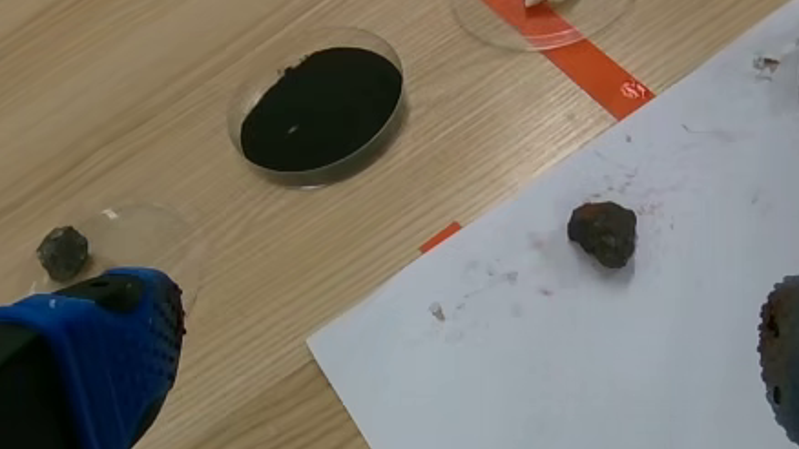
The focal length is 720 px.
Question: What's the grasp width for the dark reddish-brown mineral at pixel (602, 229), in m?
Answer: 0.026 meters

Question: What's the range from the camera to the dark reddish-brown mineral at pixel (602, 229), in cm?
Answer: 26.8 centimeters

